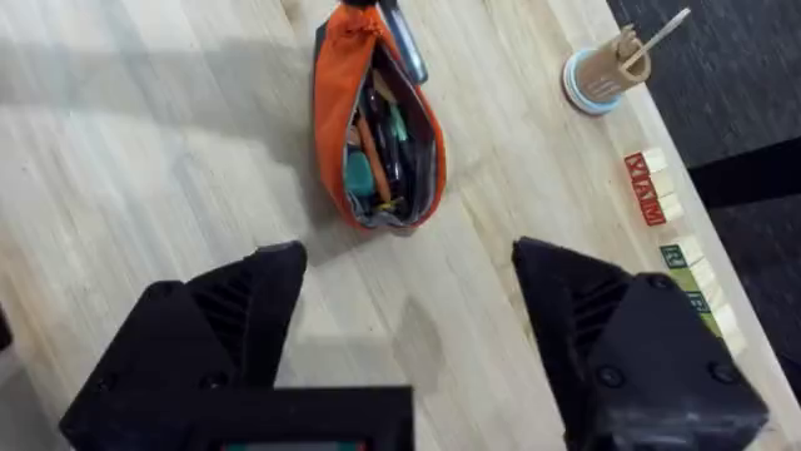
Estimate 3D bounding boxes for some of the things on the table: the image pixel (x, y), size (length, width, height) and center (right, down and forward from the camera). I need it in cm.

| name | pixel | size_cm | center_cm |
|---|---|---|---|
| orange pencil case | [379, 143] | [20.5, 10.2, 9.7] | [-3.0, -9.9, 42.8] |
| light blue coaster | [570, 83] | [7.9, 5.1, 2.1] | [22.0, -16.7, 55.1] |
| wooden letter block | [672, 254] | [3.2, 1.2, 2.2] | [33.0, 3.9, 55.3] |
| wooden letter block | [652, 212] | [3.0, 1.2, 2.2] | [30.5, -1.4, 55.4] |
| wooden letter block | [645, 191] | [2.9, 1.1, 2.2] | [29.5, -4.4, 55.5] |
| wooden letter block | [636, 165] | [2.6, 1.0, 2.1] | [28.7, -7.2, 55.7] |

